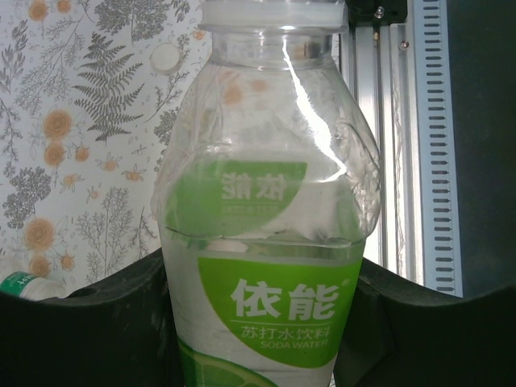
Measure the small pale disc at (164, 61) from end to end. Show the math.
Actual size ≈ 4.3 cm
Endpoints: (159, 72), (173, 44)
Apparent size = sqrt((173 - 159)^2 + (72 - 44)^2) = 31 px
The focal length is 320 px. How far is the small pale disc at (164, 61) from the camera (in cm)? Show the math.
Depth = focal length * actual size / apparent size = 320 * 4.3 / 31 = 44.4 cm
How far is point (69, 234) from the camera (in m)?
0.400
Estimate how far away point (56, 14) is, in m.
0.444
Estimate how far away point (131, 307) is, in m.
0.068
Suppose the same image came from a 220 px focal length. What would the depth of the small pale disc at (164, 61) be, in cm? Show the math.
Depth = focal length * actual size / apparent size = 220 * 4.3 / 31 = 30.5 cm
